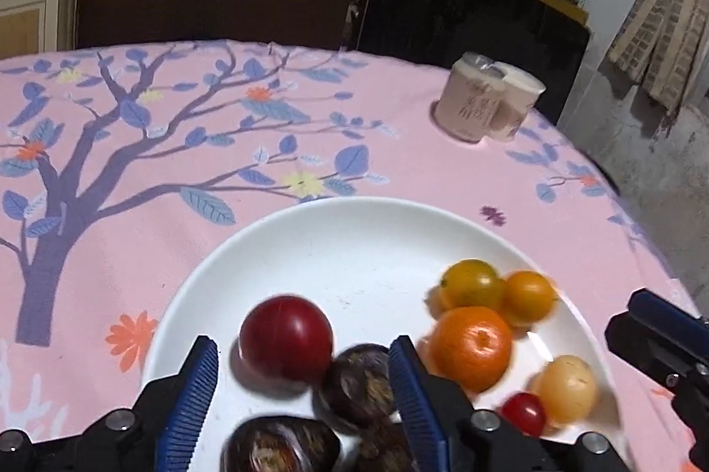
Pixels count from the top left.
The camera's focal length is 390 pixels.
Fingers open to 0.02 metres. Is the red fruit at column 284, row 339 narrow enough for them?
No
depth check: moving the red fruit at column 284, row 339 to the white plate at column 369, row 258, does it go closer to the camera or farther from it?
Farther
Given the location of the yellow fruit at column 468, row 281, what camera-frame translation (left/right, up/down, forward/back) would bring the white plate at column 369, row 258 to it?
Right by 0.051 metres, down by 0.012 metres and back by 0.031 metres
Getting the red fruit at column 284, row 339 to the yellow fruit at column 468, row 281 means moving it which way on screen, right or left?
Right
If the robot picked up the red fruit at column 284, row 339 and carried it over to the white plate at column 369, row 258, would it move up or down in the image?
Up
